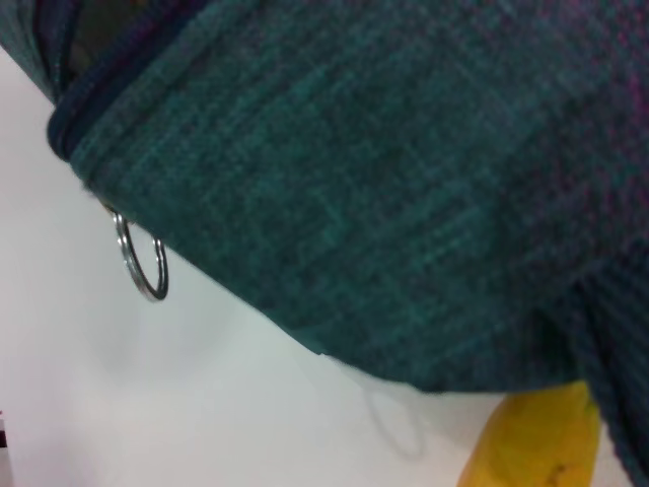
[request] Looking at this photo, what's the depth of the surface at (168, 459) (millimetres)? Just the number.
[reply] 253
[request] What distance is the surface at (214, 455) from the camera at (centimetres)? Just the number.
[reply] 24.8
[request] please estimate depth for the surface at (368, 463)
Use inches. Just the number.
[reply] 9.2
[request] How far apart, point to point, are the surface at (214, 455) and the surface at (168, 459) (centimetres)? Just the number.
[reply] 2.0
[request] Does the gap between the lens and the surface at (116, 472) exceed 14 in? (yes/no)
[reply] No
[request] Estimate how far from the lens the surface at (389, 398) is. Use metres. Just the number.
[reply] 0.237
